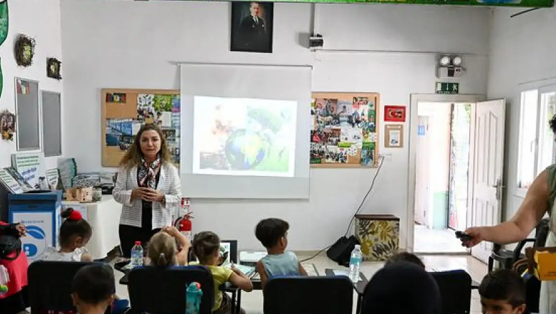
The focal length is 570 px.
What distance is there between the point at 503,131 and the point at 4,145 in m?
5.04

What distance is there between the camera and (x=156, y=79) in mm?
6778

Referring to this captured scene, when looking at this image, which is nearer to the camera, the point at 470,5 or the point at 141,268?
the point at 141,268

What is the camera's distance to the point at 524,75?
19.4ft

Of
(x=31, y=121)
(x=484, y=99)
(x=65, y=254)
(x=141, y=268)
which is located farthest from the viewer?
(x=484, y=99)

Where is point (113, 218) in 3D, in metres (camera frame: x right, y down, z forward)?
(-1.79, 0.67, 6.20)

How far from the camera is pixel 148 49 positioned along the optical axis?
676 centimetres

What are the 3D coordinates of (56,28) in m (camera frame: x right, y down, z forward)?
(-2.52, -1.46, 6.60)

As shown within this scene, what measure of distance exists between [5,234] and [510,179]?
16.2ft

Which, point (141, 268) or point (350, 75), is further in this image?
point (350, 75)

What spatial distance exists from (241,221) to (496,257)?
3.11 meters

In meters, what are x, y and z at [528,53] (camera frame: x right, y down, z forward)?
(2.58, -1.06, 5.88)

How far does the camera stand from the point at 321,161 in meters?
6.92

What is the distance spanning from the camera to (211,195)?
683 cm

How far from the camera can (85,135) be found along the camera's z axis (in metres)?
6.80

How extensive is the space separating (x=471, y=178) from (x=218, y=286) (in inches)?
187

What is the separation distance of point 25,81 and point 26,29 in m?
0.52

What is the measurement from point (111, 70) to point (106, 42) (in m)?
0.32

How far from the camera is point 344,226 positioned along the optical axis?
275 inches

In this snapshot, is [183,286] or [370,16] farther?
[370,16]

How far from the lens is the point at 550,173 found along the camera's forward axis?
2.39m

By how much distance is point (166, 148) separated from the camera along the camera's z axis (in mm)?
3999

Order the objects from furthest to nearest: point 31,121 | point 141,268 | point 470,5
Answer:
point 31,121 → point 470,5 → point 141,268
